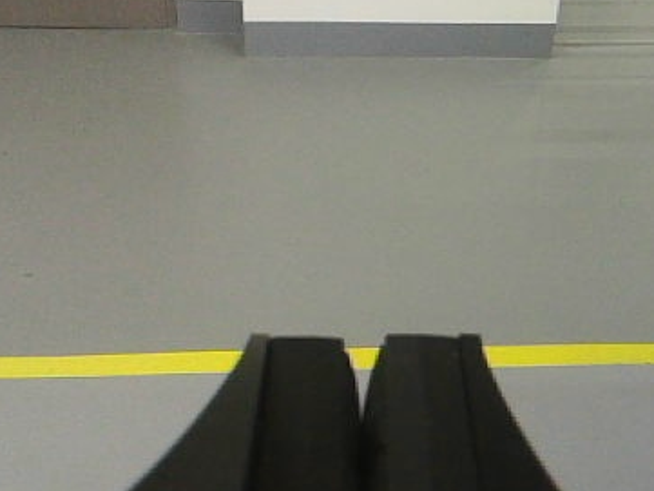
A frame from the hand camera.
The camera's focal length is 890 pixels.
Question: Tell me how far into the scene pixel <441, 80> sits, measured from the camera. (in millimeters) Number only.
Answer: 2585

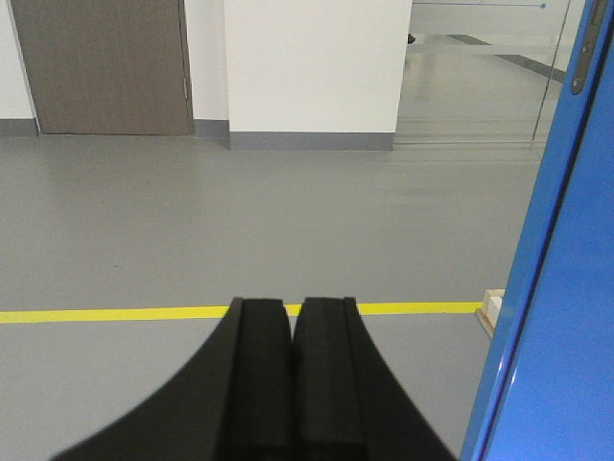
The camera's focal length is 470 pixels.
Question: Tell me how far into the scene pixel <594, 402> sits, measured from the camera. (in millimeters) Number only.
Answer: 639

